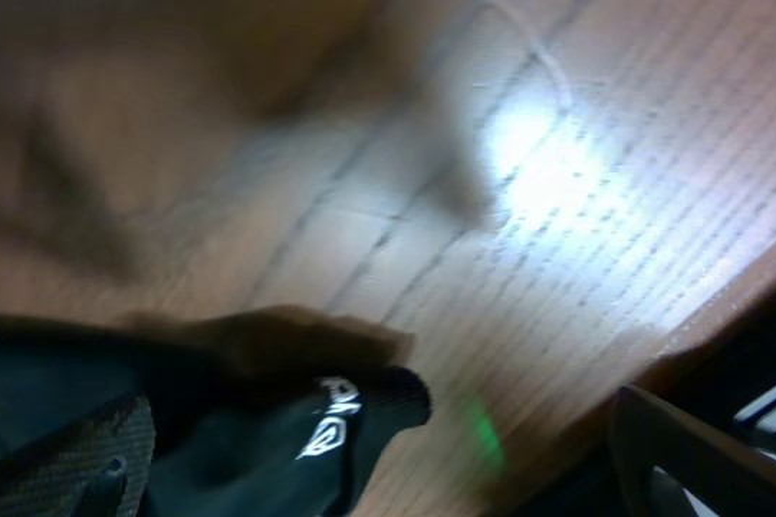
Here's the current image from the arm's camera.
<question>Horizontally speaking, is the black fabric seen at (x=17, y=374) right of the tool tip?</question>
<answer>No</answer>
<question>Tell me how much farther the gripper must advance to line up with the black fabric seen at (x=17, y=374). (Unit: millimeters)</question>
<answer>23</answer>
